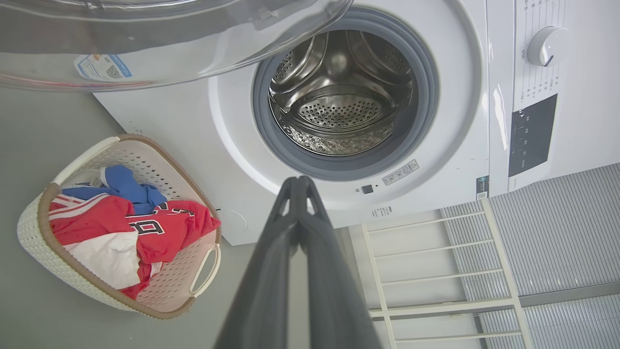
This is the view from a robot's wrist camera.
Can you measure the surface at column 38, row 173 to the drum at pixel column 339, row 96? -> 0.761 meters
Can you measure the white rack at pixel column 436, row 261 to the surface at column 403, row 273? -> 0.234 meters
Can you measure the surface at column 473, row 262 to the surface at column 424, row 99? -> 1.543 meters
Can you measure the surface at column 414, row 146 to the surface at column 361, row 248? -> 1.584 meters
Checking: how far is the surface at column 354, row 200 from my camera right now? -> 0.593 meters
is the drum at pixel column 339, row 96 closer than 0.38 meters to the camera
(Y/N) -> N
